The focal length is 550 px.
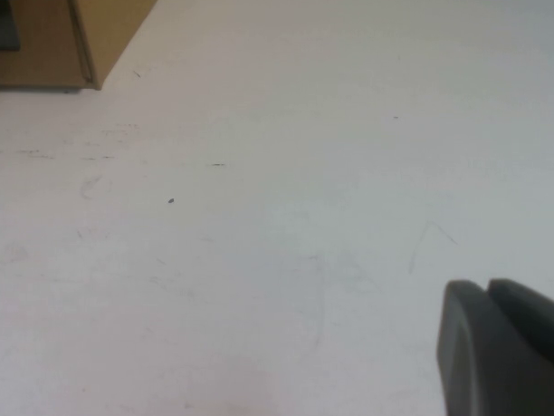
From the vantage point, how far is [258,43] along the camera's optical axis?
54.9 cm

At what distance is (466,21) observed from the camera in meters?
0.591

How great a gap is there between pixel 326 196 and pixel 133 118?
178 mm

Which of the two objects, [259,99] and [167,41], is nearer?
[259,99]

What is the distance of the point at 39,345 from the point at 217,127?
0.711 ft

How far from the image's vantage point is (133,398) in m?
0.250

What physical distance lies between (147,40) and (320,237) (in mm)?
328

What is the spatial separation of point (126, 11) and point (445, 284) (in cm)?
40.1

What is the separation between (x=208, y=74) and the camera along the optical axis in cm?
49.7

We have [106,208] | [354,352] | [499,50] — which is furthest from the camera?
[499,50]

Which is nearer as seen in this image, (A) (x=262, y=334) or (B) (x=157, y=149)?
(A) (x=262, y=334)

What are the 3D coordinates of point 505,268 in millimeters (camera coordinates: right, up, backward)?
(130, -35, -314)

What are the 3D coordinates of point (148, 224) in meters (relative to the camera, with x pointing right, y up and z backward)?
(-0.080, -0.010, -0.342)

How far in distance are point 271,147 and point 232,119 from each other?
0.165 ft

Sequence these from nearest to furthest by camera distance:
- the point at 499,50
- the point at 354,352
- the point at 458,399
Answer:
the point at 458,399, the point at 354,352, the point at 499,50

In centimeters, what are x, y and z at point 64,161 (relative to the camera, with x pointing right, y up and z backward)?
(-15.2, 3.3, -39.3)

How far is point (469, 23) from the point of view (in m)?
0.586

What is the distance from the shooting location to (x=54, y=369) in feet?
0.860

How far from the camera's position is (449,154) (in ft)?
1.314

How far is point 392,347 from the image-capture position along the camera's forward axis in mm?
272

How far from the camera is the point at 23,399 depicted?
0.819ft

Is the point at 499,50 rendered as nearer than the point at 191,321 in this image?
No

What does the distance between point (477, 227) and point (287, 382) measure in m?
0.161
